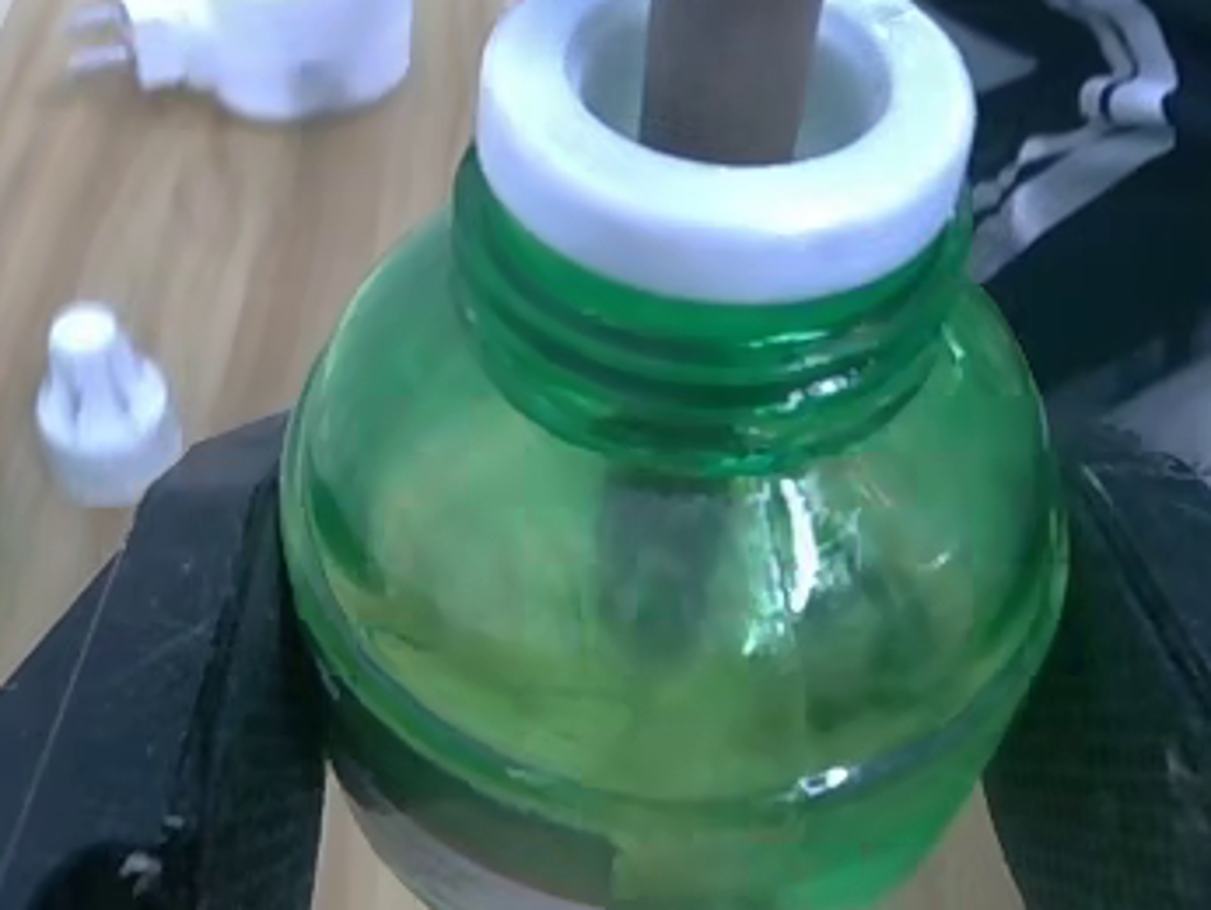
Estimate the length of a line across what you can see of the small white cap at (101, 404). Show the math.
Real span: about 2.6 cm
Endpoints: (37, 430), (167, 379)
Apparent span = sqrt((167 - 37)^2 + (430 - 379)^2) = 140 px
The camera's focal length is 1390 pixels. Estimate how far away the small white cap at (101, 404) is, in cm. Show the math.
Depth = focal length * real span / apparent span = 1390 * 2.6 / 140 = 25.8 cm
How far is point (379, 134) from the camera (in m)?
0.351
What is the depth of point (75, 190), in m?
0.331
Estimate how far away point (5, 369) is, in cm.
29.4
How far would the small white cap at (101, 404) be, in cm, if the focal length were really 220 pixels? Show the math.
Depth = focal length * real span / apparent span = 220 * 2.6 / 140 = 4.1 cm
